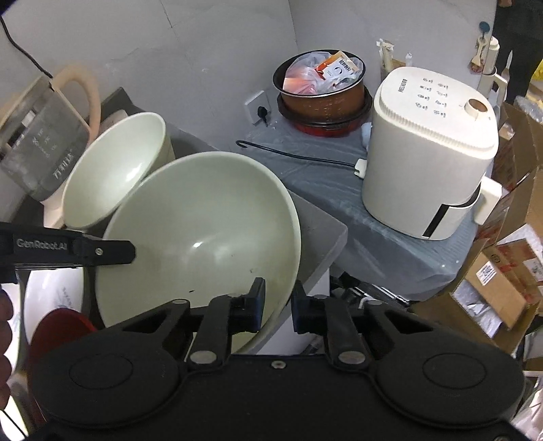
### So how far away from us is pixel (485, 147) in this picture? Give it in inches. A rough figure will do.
9 in

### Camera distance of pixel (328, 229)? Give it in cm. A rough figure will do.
22 cm

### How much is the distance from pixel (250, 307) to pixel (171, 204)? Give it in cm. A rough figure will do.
13 cm

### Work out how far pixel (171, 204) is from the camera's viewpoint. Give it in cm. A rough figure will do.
19 cm

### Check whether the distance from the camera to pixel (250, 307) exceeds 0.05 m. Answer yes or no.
yes

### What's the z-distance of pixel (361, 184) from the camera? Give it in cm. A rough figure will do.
51 cm

